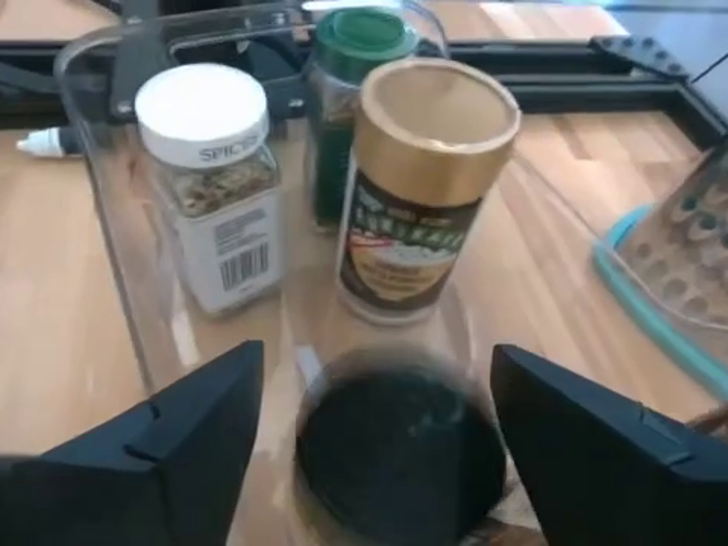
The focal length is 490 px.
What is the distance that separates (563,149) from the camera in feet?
1.204

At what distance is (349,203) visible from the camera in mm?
202

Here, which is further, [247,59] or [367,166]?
[247,59]

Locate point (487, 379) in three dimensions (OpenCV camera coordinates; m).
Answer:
(0.060, 0.052, 0.244)

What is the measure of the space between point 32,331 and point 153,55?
0.655ft

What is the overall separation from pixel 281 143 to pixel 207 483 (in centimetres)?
28.2

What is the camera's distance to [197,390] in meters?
0.077

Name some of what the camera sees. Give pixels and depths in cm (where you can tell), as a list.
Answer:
- white-lidded spice jar (211, 182): 17.8 cm
- clear bin (109, 228)
- green-lidded jar (360, 62)
- gold-lidded jar (423, 188): 17.5 cm
- dark round jar (398, 446): 9.7 cm

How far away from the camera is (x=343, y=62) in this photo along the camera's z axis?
21.1 centimetres

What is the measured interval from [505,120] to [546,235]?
0.152 m

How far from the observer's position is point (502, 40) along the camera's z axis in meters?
0.416

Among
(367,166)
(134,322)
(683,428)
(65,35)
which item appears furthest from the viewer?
(65,35)

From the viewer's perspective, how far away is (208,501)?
74 millimetres

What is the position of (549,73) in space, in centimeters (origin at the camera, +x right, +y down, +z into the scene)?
(15.2, -16.4, 41.1)

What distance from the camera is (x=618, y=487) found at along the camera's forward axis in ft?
0.221

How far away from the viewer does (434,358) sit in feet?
0.809

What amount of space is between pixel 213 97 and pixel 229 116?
0.012m

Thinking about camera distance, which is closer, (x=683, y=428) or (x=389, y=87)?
(x=683, y=428)
